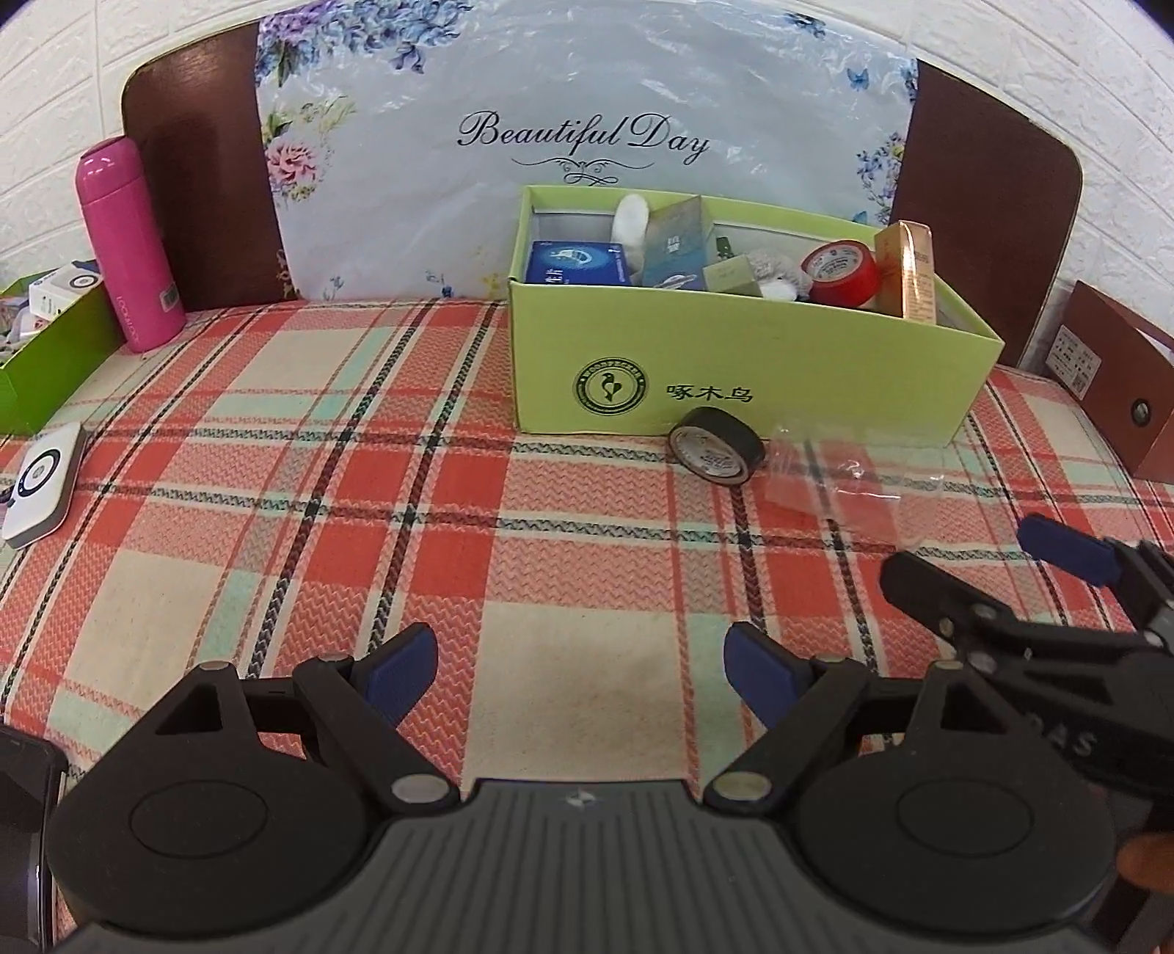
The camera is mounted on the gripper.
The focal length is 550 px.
The breadth of the black tape roll seen at 711,442 is about four centimetres.
The depth of the red tape roll seen at 845,276 is twenty-six centimetres.
